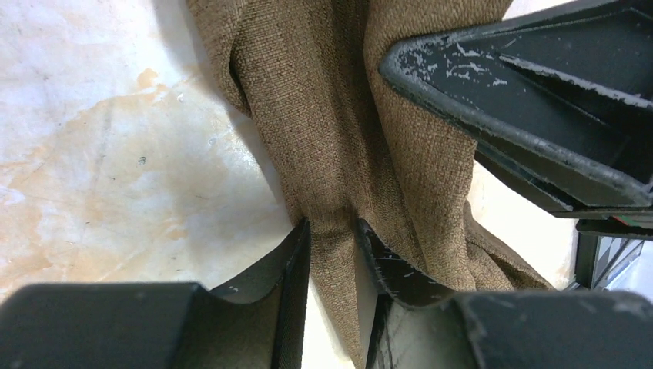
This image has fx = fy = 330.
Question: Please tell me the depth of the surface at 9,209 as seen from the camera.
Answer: 9.2 cm

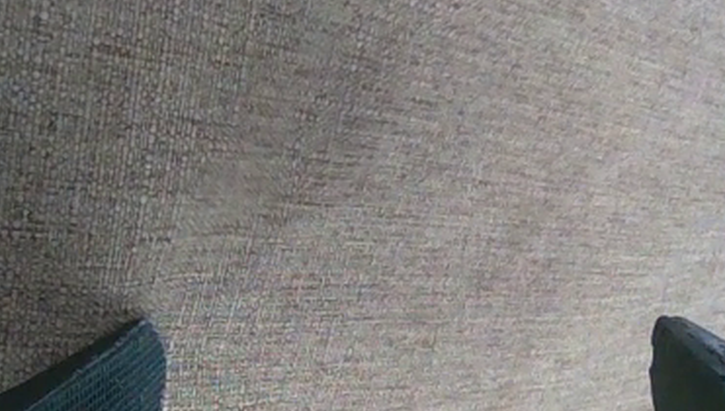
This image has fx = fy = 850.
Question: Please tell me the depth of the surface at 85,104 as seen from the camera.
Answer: 13.3 cm

